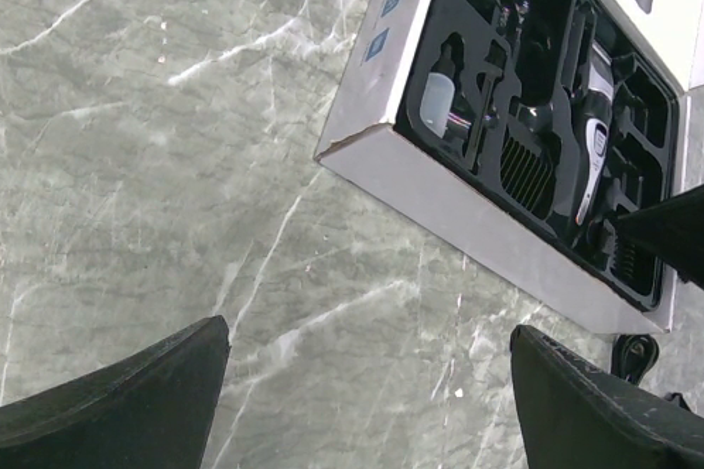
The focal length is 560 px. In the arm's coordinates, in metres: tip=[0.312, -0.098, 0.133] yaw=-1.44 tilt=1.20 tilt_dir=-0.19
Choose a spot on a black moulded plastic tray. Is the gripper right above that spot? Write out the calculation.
Black moulded plastic tray: at (515, 17)
Going straight down, the gripper lands at: (199, 350)
Error right in the picture ~ 0.182 m
Error up in the picture ~ 0.230 m
Picture right, in the arm's axes = (cos(yaw), sin(yaw)) = (cos(-1.44), sin(-1.44)) = (0.130, -0.991)
Picture up, in the arm's axes = (-sin(yaw), cos(yaw)) = (0.991, 0.130)
Move = error right * picture right + error up * picture up = 0.182 * (0.130, -0.991) + 0.230 * (0.991, 0.130) = (0.252, -0.150) m
Goal = tip + move = (0.312, -0.098) + (0.252, -0.150) = (0.564, -0.248) m
Distance to move = sqrt(0.252**2 + (-0.150)**2) = 0.293 m
Lined up (within 0.02 m)? 0.293 >= 0.02, so no
